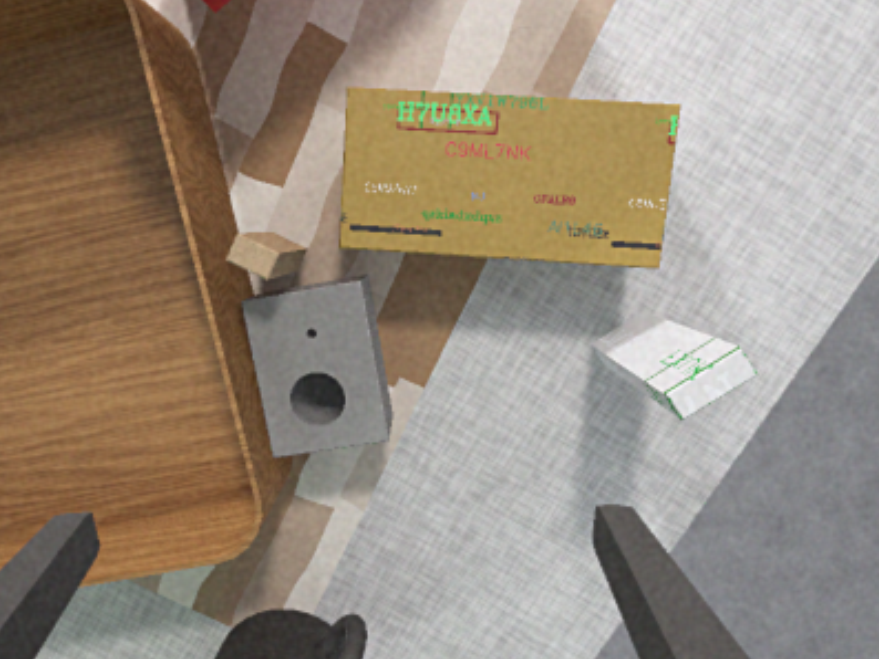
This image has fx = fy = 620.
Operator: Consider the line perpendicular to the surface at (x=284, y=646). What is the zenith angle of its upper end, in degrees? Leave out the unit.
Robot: 90
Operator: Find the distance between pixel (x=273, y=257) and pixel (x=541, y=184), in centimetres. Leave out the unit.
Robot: 11.3
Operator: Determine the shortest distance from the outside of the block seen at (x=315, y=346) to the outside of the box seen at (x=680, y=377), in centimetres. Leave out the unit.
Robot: 10.2
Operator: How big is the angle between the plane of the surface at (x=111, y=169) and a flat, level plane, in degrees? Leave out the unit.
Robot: 0
